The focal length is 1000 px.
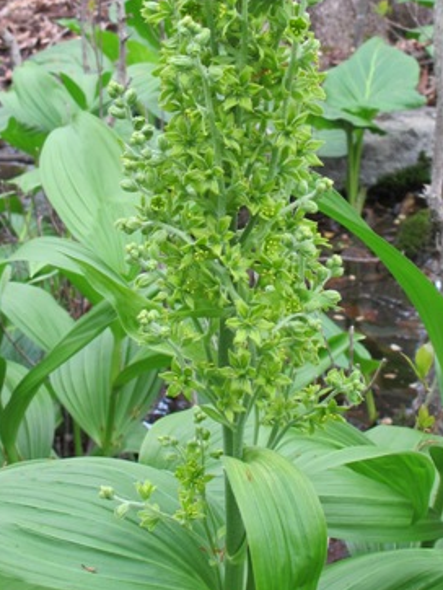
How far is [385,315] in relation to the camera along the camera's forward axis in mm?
3749

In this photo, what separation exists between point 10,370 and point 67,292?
87 cm

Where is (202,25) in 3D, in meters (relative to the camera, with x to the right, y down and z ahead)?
(-0.02, -0.33, 1.21)

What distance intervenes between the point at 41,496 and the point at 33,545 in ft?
0.25

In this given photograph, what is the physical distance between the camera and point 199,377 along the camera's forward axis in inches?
55.1

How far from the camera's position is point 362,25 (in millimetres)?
4545

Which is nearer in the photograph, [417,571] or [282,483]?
[282,483]

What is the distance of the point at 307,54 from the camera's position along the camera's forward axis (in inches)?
47.7

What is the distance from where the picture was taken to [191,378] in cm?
132

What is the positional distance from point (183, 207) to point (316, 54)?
260mm

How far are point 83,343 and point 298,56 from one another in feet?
2.61

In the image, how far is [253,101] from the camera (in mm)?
1232

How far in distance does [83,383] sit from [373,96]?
244 cm

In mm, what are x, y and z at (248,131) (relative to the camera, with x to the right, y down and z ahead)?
(34, -207, 1247)

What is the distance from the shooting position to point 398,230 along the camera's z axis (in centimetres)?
438

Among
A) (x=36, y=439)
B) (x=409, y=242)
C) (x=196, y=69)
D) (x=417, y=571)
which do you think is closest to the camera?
(x=196, y=69)

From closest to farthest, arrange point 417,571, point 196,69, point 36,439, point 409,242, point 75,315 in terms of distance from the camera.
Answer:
point 196,69, point 417,571, point 36,439, point 75,315, point 409,242

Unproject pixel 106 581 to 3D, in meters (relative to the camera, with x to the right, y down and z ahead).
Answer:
(-0.15, 0.37, 1.37)

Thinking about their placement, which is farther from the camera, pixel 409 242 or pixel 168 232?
pixel 409 242

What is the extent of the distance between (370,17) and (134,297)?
416 centimetres

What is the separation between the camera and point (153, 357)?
202 centimetres

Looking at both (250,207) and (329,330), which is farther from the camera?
(329,330)

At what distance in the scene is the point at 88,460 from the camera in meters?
1.53
